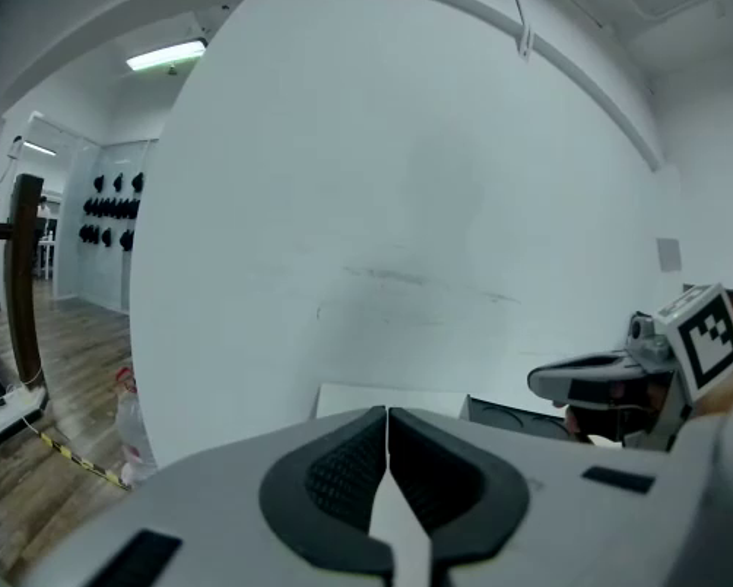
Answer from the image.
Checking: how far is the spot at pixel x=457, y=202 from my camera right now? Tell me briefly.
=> Around 20.0 inches.
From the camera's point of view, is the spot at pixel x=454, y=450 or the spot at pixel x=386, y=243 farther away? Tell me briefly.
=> Farther: the spot at pixel x=386, y=243
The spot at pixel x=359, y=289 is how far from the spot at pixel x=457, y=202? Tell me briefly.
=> Roughly 13.1 inches.
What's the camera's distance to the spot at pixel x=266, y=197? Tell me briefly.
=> 18.3 inches or so.
